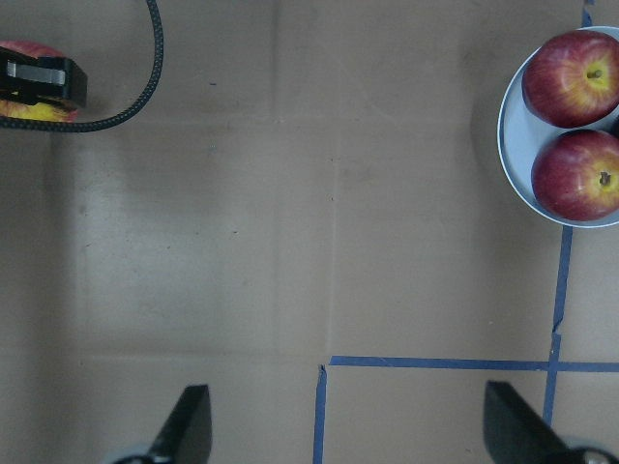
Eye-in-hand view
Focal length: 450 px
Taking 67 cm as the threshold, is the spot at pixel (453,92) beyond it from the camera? no
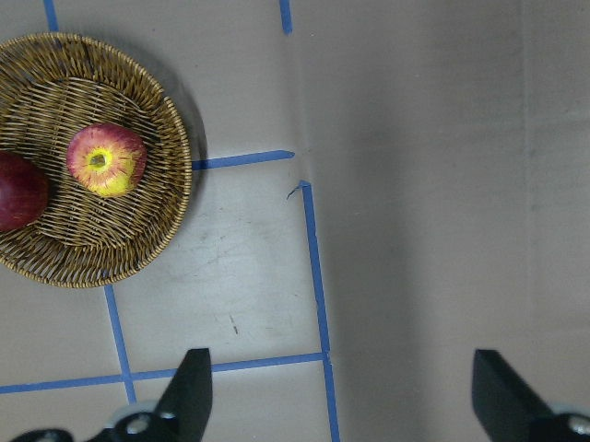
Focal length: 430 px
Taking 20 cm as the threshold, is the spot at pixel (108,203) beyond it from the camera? yes
